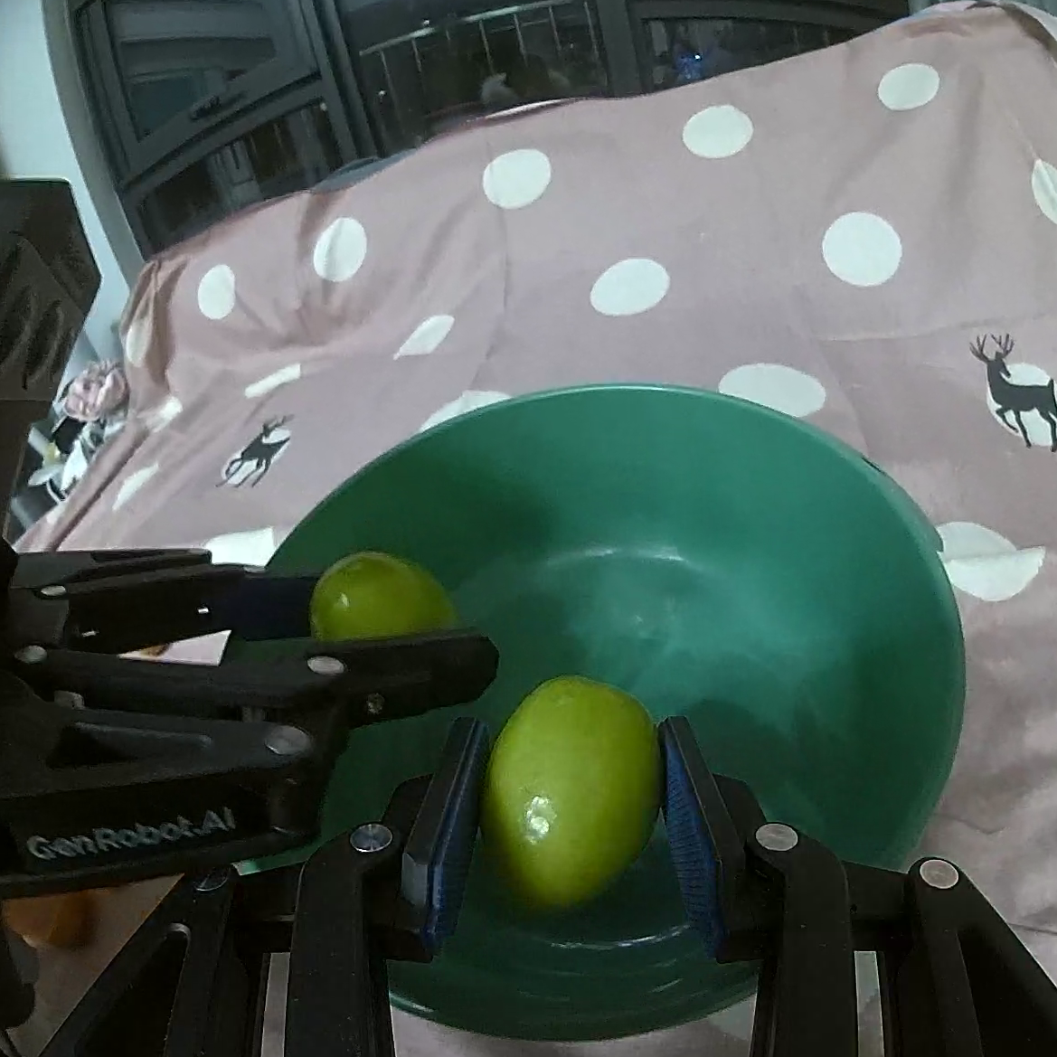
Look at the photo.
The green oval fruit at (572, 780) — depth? Roughly 9.7 cm
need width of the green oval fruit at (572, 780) Roughly 3.4 cm
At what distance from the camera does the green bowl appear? Roughly 22.1 cm
